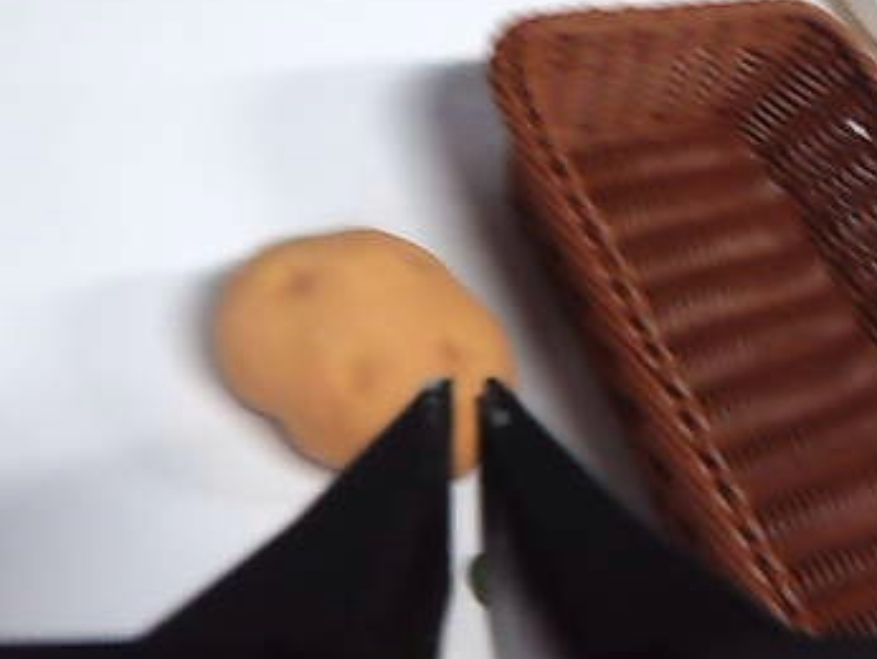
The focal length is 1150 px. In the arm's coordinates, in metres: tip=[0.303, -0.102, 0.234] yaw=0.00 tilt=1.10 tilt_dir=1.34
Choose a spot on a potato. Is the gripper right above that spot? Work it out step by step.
Potato: at (358, 348)
Spot straight below the gripper: below the picture
Gap right in the picture ≈ 0.034 m
Gap up in the picture ≈ 0.105 m
Picture right, in the arm's axes = (cos(yaw), sin(yaw)) = (cos(0.00), sin(0.00)) = (1.000, 0.000)
Picture up, in the arm's axes = (-sin(yaw), cos(yaw)) = (0.000, 1.000)
Move = gap right × picture right + gap up × picture up = 0.034 × (1.000, 0.000) + 0.105 × (0.000, 1.000) = (0.034, 0.105) m
New position = tip + move = (0.303, -0.102) + (0.034, 0.105) = (0.337, 0.003) m
Distance to move = √(0.034² + 0.105²) = 0.110 m
Lined up (within 0.02 m)? 0.110 ≥ 0.02, so no
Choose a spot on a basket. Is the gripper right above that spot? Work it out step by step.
Basket: at (827, 338)
Spot straight below the gripper: below the picture
Gap right in the picture ≈ 0.240 m
Gap up in the picture ≈ 0.181 m
Picture right, in the arm's axes = (cos(yaw), sin(yaw)) = (cos(0.00), sin(0.00)) = (1.000, 0.000)
Picture up, in the arm's axes = (-sin(yaw), cos(yaw)) = (0.000, 1.000)
Move = gap right × picture right + gap up × picture up = 0.240 × (1.000, 0.000) + 0.181 × (0.000, 1.000) = (0.240, 0.181) m
New position = tip + move = (0.303, -0.102) + (0.240, 0.181) = (0.543, 0.079) m
Distance to move = √(0.240² + 0.181²) = 0.301 m
Lined up (within 0.02 m)? 0.301 ≥ 0.02, so no
